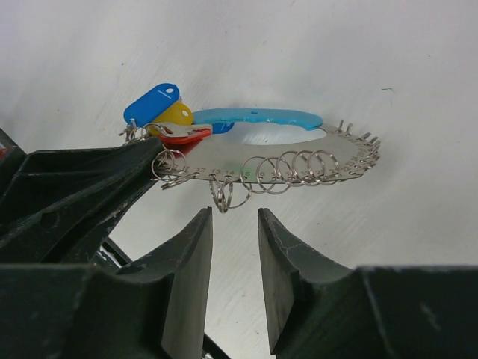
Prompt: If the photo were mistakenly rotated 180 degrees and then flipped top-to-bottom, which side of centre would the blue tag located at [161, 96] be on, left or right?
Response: right

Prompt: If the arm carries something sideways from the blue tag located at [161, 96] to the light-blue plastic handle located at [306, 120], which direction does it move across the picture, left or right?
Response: right

